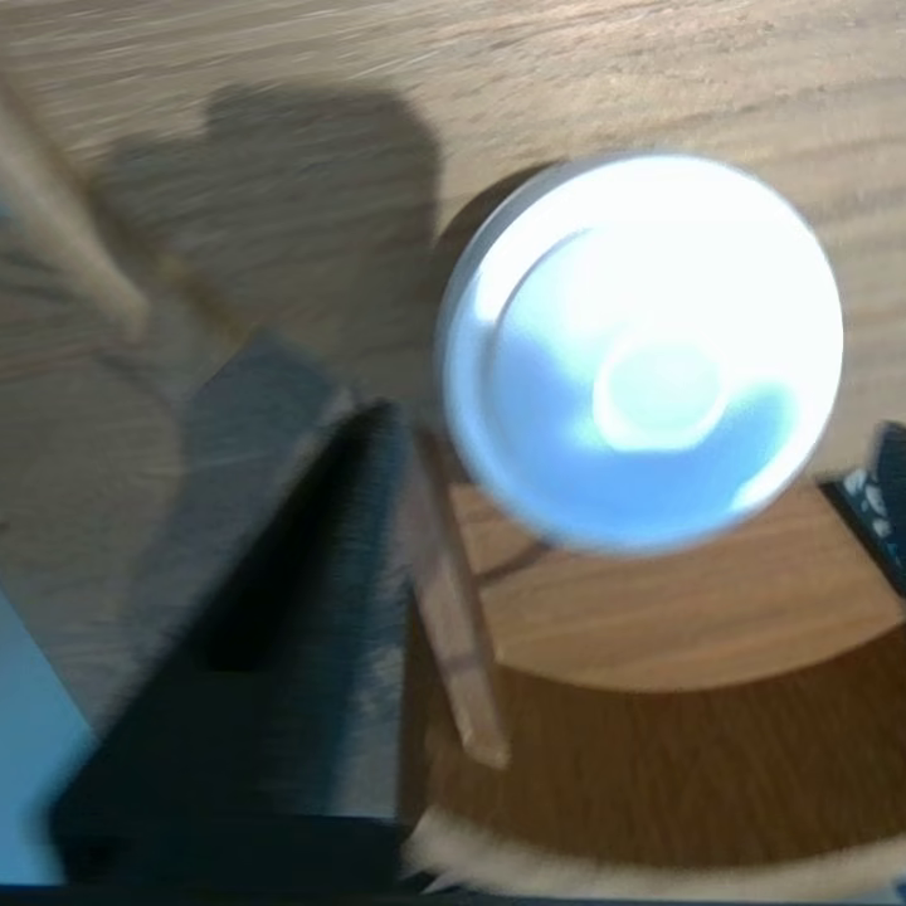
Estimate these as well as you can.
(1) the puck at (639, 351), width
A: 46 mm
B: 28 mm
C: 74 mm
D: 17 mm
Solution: C: 74 mm
